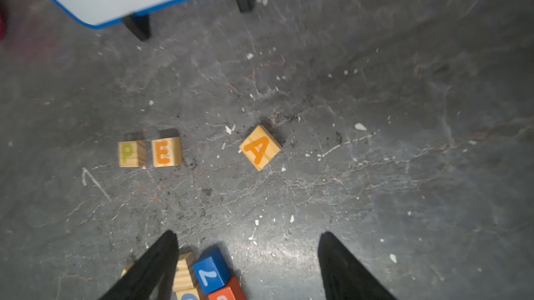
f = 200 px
How much more must the gripper move forward for its fingers to be level with the wooden block at pixel x=260, y=147, in inches? Use a full sentence.
Along the gripper's pointing direction, the wooden block at pixel x=260, y=147 lies ahead of the fingertips by 3.9 inches.
Could you tell me how far to the left or right the wooden block at pixel x=260, y=147 is from the fingers, in inches? Use a full sentence.
The TCP must translate sideways to align with the wooden block at pixel x=260, y=147, by 0.3 inches right.
